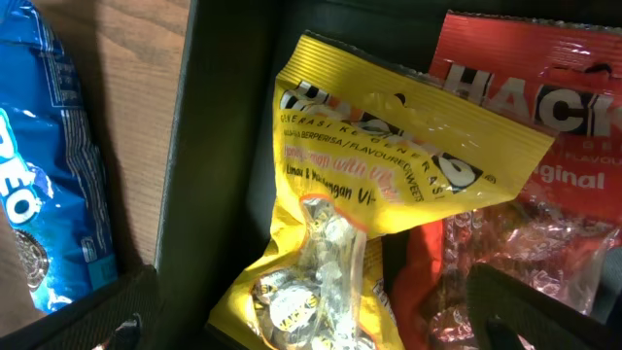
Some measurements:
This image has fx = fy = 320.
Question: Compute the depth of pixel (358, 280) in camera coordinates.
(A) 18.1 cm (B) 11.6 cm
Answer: B

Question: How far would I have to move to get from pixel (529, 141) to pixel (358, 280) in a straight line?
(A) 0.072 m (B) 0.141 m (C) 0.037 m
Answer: A

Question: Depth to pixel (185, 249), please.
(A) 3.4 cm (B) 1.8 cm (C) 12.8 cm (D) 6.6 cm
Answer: C

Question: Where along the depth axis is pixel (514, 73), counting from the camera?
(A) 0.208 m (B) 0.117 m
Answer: B

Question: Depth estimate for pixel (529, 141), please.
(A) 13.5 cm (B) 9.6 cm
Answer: B

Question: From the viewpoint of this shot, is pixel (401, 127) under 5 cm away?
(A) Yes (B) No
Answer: B

